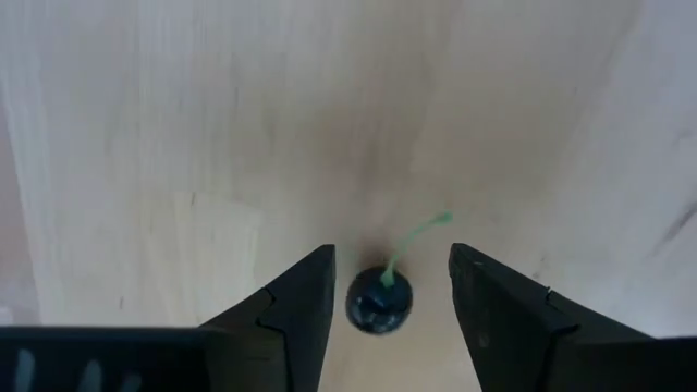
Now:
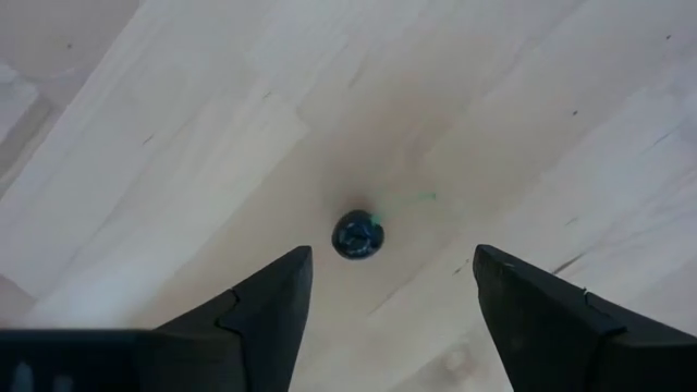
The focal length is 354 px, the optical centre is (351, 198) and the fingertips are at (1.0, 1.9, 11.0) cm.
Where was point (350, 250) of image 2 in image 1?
[379, 327]
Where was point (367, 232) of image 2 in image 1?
[381, 303]
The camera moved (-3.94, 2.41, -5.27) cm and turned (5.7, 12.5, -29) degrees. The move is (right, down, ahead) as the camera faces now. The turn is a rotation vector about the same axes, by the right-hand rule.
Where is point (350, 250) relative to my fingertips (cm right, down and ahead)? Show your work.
In image 1: (379, 327)
Lens distortion: small
Without the rotation = (379, 327) rotated by (-5.7, -12.5, 29) degrees = (224, 349)
Disparity in x = 224 − 350 = -126 px
Pixels from centre = 224 − 351 = -127 px
Depth = (focal length × move right − pixels from centre × move ahead) ÷ disparity = (354 × (-3.94) − (-127) × (-5.27)) ÷ (-126) = (-1394.76 − 669.29) ÷ (-126) = -2064.05 ÷ (-126) = 16.4 cm
Right of the camera = (x − centre x) × depth ÷ focal length = (350 − 351) × 16.4 ÷ 354 = 0.0 cm
Down from the camera = (y − centre y) × depth ÷ focal length = (250 − 198) × 16.4 ÷ 354 = 2.4 cm
From the fingertips = (right, down, depth) − fingertips = (0.0, 2.4, 16.4) − (1.0, 1.9, 11.0) = (-1.0, 0.5, 5.4) cm
Between the fingers? no
